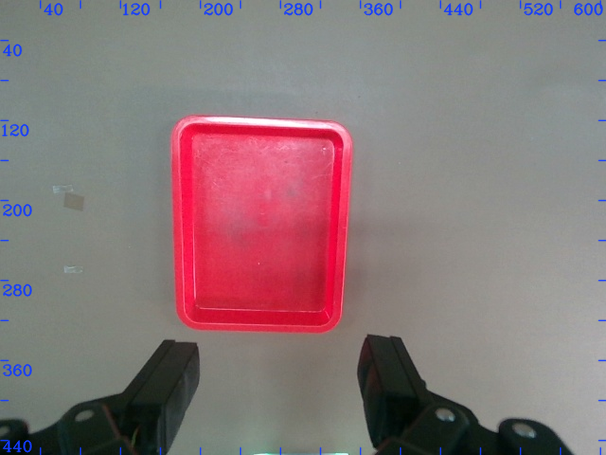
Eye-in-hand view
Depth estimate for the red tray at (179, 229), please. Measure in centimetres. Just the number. 55.7
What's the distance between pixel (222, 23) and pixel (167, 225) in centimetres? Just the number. 31.4
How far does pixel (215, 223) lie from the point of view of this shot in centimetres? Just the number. 58.1
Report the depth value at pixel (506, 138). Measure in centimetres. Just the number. 56.7
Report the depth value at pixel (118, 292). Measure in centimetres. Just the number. 60.3
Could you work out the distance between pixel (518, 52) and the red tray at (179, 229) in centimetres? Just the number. 57.5
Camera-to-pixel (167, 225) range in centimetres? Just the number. 58.2
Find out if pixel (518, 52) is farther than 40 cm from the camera Yes.
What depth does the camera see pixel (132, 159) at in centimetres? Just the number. 56.0
